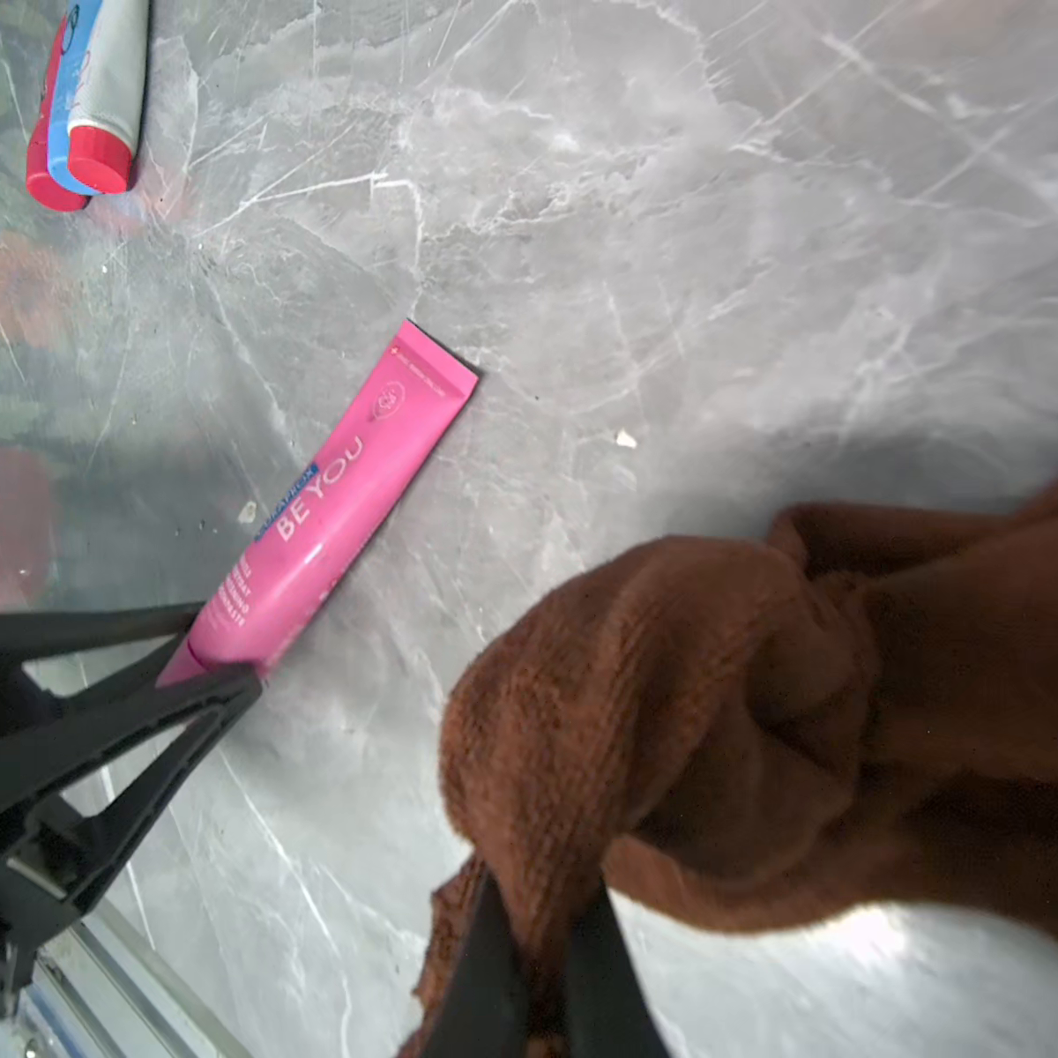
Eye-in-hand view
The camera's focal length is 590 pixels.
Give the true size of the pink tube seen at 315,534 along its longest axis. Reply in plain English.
It measures roughly 13.0 centimeters.
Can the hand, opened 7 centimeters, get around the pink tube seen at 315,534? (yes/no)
yes
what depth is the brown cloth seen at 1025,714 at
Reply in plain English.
That's 9.9 centimeters.
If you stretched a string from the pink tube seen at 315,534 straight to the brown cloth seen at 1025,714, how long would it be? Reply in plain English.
Around 18.6 centimeters, point to point.
